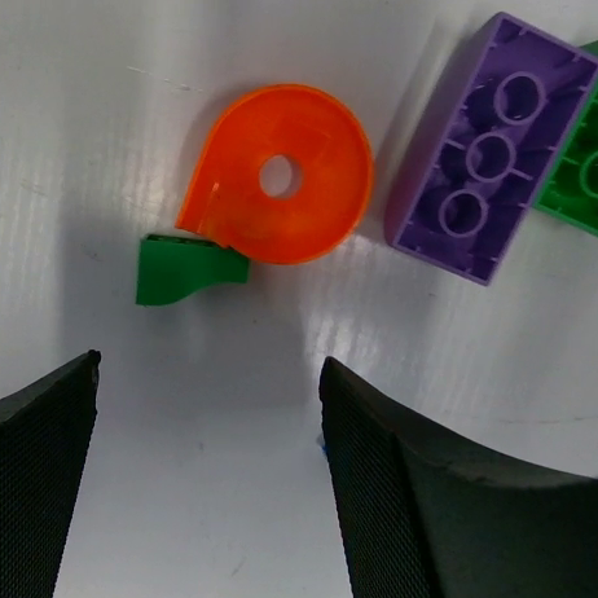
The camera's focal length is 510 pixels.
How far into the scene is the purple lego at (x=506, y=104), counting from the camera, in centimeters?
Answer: 13.7 centimeters
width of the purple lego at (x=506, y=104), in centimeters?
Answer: 3.6 centimeters
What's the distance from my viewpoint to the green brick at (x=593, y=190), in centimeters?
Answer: 14.1 centimeters
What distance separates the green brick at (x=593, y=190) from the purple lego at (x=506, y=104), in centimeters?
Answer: 3.5 centimeters
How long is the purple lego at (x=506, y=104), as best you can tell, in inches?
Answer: 2.5 inches
